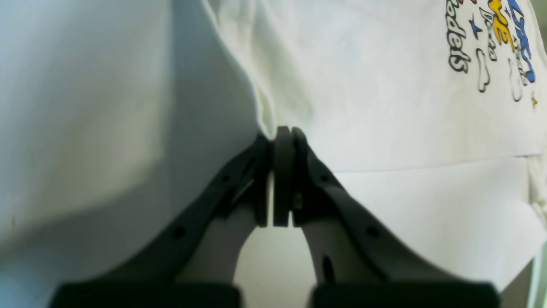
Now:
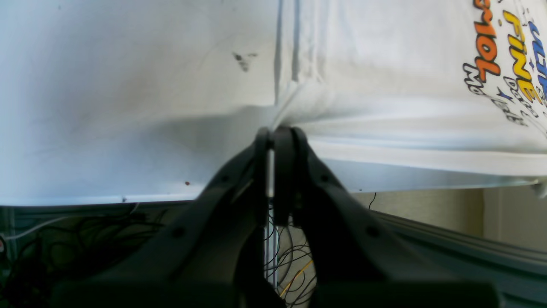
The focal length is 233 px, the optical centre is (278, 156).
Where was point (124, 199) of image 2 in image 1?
out of view
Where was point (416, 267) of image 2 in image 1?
on the gripper
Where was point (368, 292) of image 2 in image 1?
on the gripper
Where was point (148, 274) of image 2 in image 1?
on the gripper
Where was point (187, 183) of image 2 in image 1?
out of view
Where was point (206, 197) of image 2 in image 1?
on the gripper
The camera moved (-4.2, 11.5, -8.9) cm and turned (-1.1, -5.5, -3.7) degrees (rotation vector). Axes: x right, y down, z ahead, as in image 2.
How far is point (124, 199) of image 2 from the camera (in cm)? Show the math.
Match in image 1: out of view, so can't triangulate
Estimated depth ≈ 14.0 cm
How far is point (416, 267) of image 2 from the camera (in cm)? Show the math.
Match in image 1: it moves with the camera, so can't triangulate
Estimated depth ≈ 5.4 cm
